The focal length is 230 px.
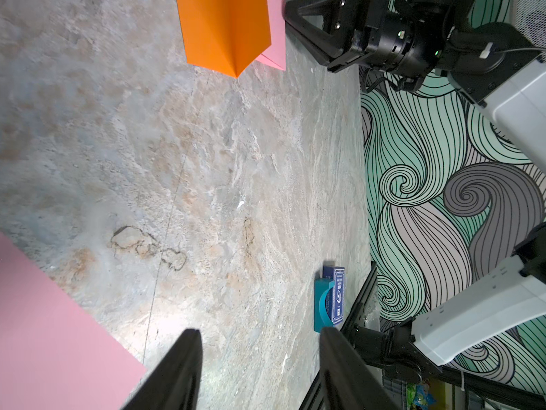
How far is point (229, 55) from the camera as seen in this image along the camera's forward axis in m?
0.223

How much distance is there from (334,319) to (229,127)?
1.093ft

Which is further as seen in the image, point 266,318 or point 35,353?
point 266,318

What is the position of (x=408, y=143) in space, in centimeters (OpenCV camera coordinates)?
(37.2, -15.9, 66.0)

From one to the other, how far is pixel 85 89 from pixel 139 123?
3.2 centimetres

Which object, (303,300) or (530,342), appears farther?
(530,342)

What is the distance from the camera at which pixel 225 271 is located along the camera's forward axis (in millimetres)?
213

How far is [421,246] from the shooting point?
2.273ft

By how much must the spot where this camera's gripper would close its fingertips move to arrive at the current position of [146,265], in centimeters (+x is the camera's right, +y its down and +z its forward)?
(-8.3, -1.3, 5.9)

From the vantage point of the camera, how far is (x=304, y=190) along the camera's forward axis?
0.355 m

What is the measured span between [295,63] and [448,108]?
1.592ft

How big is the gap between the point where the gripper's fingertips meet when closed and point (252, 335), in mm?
168

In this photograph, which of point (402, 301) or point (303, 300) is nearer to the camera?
point (303, 300)

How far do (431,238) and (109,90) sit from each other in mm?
784

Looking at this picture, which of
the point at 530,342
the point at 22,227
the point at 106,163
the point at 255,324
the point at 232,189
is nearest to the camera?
the point at 22,227

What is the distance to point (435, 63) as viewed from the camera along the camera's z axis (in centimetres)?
31.0

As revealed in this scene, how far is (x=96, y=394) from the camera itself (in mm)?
130

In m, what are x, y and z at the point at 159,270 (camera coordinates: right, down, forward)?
(-0.082, 0.045, 0.161)

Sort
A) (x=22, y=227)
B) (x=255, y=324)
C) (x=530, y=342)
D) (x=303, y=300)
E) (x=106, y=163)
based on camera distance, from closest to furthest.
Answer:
(x=22, y=227) < (x=106, y=163) < (x=255, y=324) < (x=303, y=300) < (x=530, y=342)

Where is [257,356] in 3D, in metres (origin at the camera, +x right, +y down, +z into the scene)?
(-0.018, 0.156, 0.249)

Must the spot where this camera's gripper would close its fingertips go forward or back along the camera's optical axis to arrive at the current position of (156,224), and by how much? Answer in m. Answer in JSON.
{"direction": "forward", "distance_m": 0.066}

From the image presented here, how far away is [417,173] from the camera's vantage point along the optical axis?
66.2cm

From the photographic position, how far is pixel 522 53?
0.262 meters

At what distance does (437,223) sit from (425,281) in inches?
6.80

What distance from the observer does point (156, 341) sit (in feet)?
0.517

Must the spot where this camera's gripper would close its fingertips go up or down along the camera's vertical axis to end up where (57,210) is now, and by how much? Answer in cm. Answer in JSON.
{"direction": "up", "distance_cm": 4.9}

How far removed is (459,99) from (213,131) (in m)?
0.657
